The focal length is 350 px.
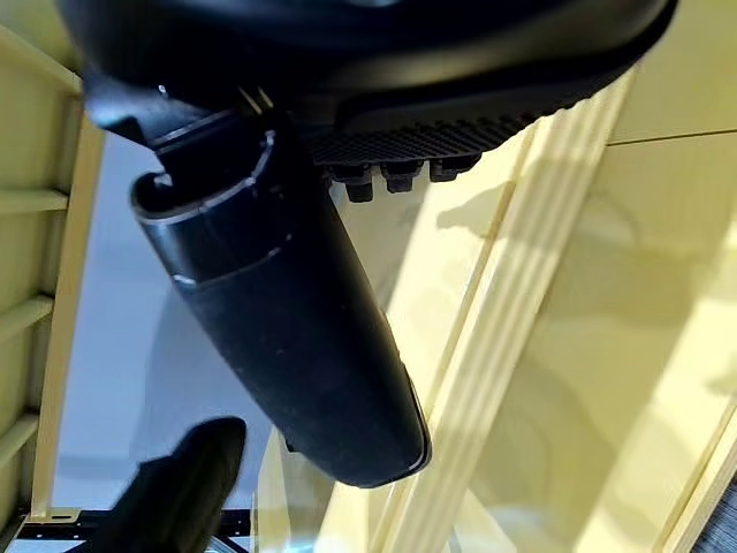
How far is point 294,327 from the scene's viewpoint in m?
0.058

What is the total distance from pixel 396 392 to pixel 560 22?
65mm

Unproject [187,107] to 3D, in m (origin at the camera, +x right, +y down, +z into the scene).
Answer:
(-0.025, -0.024, 0.047)

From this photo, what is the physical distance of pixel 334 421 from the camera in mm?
69

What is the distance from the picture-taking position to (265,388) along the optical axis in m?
0.064

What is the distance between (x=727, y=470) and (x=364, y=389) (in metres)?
0.525

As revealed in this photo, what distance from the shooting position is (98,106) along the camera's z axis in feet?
0.159

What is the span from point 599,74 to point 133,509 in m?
0.104

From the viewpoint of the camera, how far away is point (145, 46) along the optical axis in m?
0.043

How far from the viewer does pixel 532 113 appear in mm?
59

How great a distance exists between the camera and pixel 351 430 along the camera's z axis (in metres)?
0.071

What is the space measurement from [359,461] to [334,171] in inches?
2.92

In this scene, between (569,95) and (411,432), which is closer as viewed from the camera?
(569,95)

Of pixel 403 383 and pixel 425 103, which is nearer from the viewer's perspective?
pixel 425 103

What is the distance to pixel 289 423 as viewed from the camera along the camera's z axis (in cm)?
6.9

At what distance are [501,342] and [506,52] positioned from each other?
15.8 cm

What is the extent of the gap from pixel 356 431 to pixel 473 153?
0.065 m

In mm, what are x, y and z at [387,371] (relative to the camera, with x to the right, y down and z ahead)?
(4, 17, 69)

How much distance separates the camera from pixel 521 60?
0.047 meters

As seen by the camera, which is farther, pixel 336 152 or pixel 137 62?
pixel 336 152

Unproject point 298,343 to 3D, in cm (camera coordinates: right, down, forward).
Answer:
(-1.2, 1.0, 5.9)
